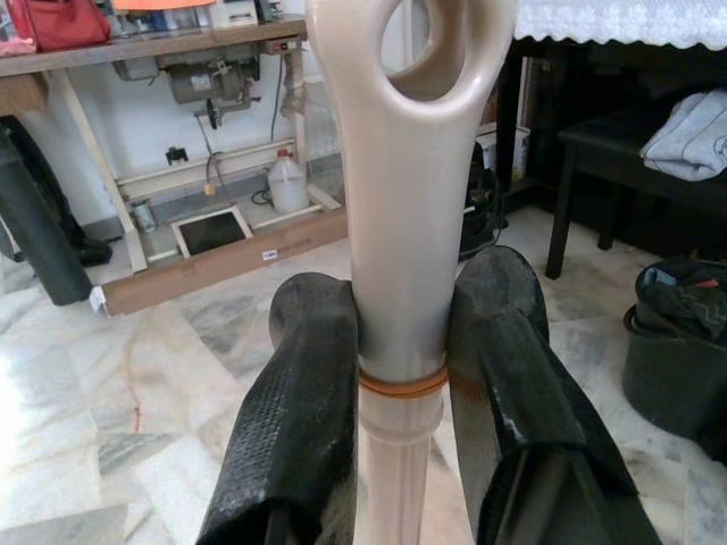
> Would point <58, 411> be farther from the viewpoint than the broom handle at <398, 227>?
Yes
> How far is point <693, 470> to point <178, 317>?
I'd say 132.7 cm.
> Please report the distance between the lens and point <42, 410>.
Point <42, 410> sits about 114.6 cm away.
> I need the actual distance from point <632, 328> to the broom handle at <398, 227>, not the on-screen one.
Best guess: 101.4 cm.
